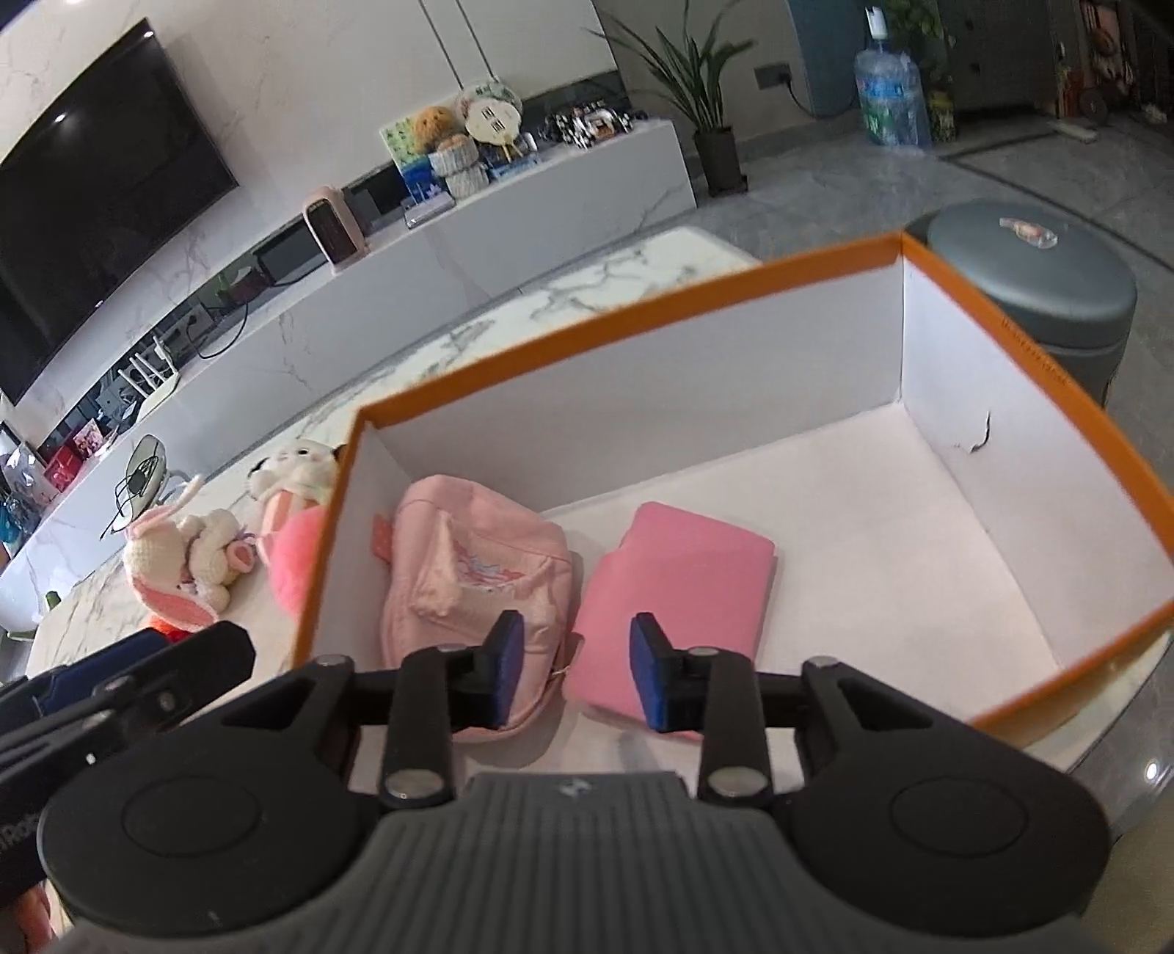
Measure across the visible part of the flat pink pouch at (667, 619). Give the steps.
True size: about 8.2 cm
Opposite edges: (583, 595), (758, 645)
Apparent size = sqrt((758 - 583)^2 + (645 - 595)^2) = 182 px
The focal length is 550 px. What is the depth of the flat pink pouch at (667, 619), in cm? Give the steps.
Depth = focal length * true size / apparent size = 550 * 8.2 / 182 = 24.8 cm
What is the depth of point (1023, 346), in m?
0.15
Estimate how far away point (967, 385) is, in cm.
20.5
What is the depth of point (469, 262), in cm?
143.8
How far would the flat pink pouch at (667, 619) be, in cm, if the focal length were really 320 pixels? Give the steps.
Depth = focal length * true size / apparent size = 320 * 8.2 / 182 = 14.4 cm
